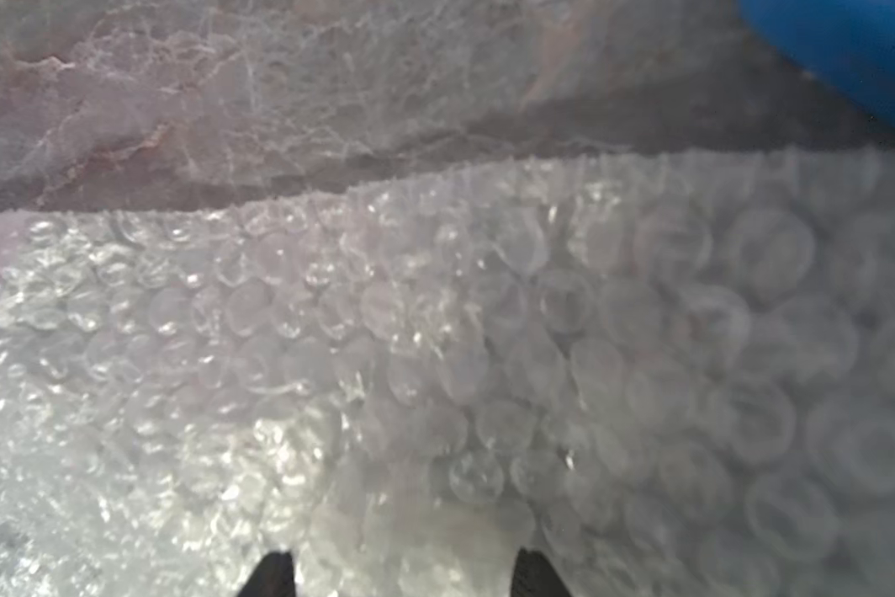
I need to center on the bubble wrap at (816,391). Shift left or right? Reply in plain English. Relative to my fingers, the bubble wrap at (816,391) is on my right.
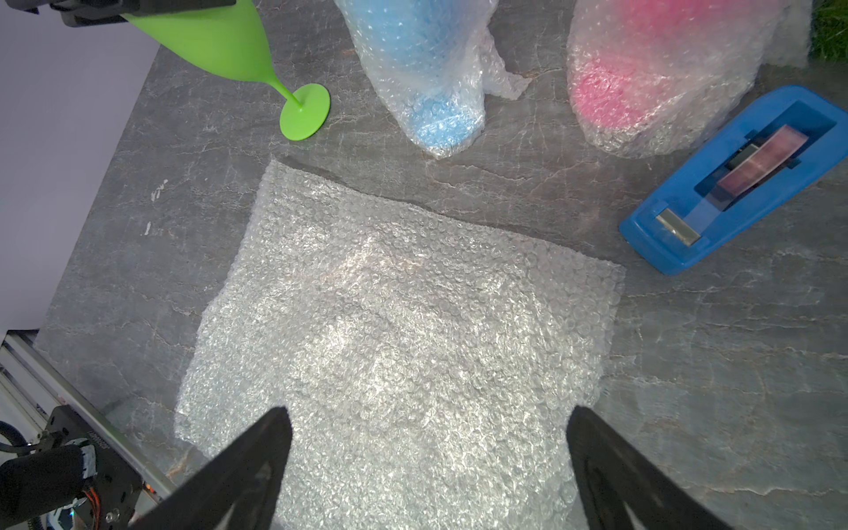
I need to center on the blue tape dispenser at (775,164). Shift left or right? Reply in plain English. Relative to my fingers, the blue tape dispenser at (775,164) is on my right.
